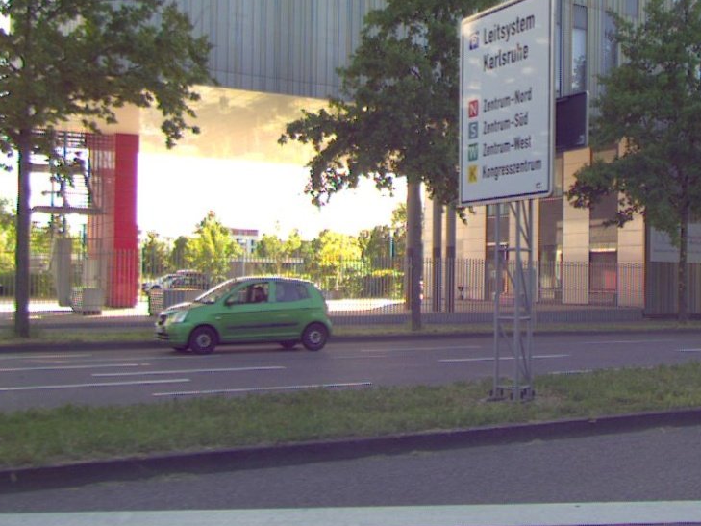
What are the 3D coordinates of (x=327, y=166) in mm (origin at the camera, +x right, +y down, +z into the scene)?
(-567, -2411, 24987)

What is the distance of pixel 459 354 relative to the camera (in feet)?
53.2

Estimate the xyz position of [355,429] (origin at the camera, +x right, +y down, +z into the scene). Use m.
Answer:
(0.05, 1.25, 7.39)

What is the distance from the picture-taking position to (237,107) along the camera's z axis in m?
35.3

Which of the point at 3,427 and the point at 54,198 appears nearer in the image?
the point at 3,427

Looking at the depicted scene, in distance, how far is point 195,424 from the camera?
24.4 feet

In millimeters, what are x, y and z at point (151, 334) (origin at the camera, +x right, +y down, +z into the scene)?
(-4258, 1478, 20984)

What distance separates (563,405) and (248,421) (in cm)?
299

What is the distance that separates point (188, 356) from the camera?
52.8 feet

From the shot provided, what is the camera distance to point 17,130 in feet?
69.1

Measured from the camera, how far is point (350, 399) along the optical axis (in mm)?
8973

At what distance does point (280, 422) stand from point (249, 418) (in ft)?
1.00

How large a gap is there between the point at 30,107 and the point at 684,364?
14402mm

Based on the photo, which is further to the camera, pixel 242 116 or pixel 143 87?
pixel 242 116

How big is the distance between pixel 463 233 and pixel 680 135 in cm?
2207

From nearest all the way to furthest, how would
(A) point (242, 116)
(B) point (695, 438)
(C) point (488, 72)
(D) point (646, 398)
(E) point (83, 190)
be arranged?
1. (B) point (695, 438)
2. (D) point (646, 398)
3. (C) point (488, 72)
4. (A) point (242, 116)
5. (E) point (83, 190)

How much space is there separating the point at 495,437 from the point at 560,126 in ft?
11.0

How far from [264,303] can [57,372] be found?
647 centimetres

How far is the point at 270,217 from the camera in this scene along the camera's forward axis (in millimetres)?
71406

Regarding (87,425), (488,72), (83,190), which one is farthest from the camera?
(83,190)

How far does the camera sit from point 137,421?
7.52 metres

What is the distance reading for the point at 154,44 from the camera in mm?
21655

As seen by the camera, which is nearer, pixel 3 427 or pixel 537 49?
pixel 3 427
